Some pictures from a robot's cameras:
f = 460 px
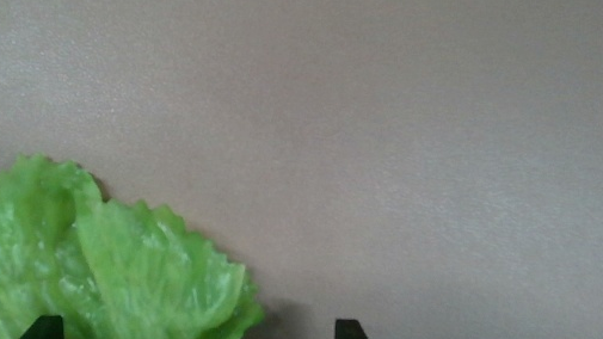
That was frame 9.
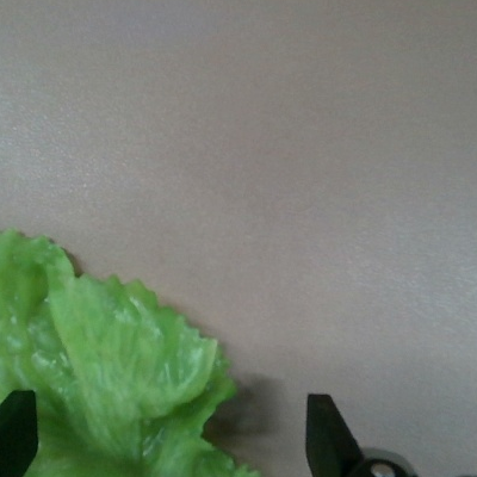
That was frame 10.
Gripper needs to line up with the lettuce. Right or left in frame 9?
Left
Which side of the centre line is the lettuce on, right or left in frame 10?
Left
